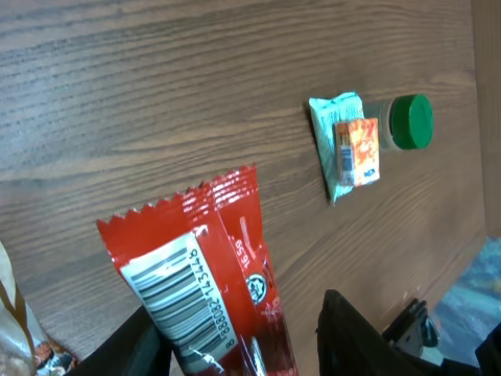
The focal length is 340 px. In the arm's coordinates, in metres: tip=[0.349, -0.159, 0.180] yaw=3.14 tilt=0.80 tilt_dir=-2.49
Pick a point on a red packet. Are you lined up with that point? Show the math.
Red packet: at (210, 277)
Going straight down, the gripper lands at: (238, 308)
Offset right in the image ≈ -0.016 m
Offset up in the image ≈ 0.014 m
Image right, in the arm's axes = (cos(yaw), sin(yaw)) = (cos(3.14), sin(3.14)) = (-1.000, 0.002)
Image up, in the arm's axes = (-sin(yaw), cos(yaw)) = (-0.002, -1.000)
Move = offset right * image right + offset up * image up = -0.016 * (-1.000, 0.002) + 0.014 * (-0.002, -1.000) = (0.016, -0.014) m
New position = tip + move = (0.349, -0.159) + (0.016, -0.014) = (0.365, -0.173) m
Distance to move = sqrt(0.016^2 + (-0.014)^2) = 0.021 m
Lined up (within 0.02 m)? 0.021 >= 0.02, so no
